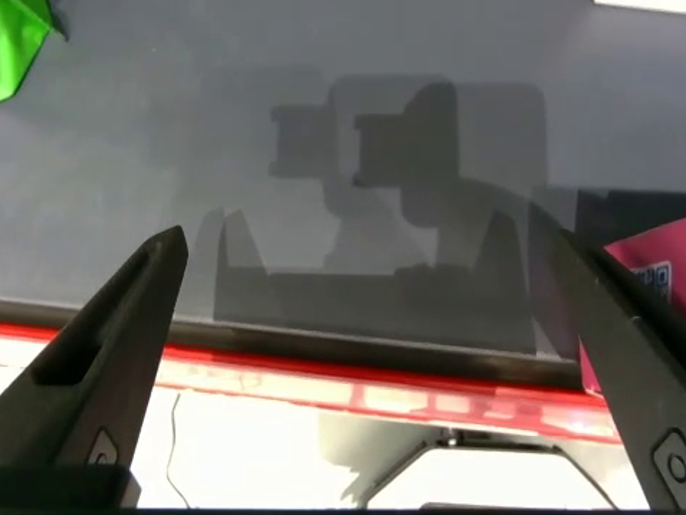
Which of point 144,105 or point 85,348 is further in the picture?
point 144,105

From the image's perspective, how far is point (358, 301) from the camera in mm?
156

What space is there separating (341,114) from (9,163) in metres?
0.123

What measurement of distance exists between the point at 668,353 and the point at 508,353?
0.227 feet

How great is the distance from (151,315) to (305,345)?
64 mm

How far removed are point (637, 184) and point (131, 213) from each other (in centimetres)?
17.2

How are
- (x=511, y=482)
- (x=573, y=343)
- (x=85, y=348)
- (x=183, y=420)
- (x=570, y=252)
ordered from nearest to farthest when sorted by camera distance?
(x=85, y=348) < (x=570, y=252) < (x=573, y=343) < (x=511, y=482) < (x=183, y=420)

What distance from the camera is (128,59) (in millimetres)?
174

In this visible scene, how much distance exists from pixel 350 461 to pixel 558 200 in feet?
3.207

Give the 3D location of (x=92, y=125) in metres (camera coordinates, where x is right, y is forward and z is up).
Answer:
(-0.091, 0.170, 0.048)

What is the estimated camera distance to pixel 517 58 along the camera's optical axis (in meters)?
0.164

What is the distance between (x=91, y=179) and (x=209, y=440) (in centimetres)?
98.2

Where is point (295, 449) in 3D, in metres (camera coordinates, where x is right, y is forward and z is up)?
(-0.102, 1.019, -0.421)

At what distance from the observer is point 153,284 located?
0.104m

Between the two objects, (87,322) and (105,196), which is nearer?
(87,322)

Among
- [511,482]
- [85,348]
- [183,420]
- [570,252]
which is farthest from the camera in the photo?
[183,420]

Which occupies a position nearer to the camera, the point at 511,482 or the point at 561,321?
the point at 561,321

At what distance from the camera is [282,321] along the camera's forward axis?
6.17 inches

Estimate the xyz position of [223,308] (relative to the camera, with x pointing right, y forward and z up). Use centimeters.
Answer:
(-4.0, 15.8, -1.7)

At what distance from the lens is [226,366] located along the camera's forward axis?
0.159m

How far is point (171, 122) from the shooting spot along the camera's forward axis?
16.9 centimetres

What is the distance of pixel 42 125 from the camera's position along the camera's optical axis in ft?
0.562

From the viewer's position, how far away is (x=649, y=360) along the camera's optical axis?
8.5 centimetres
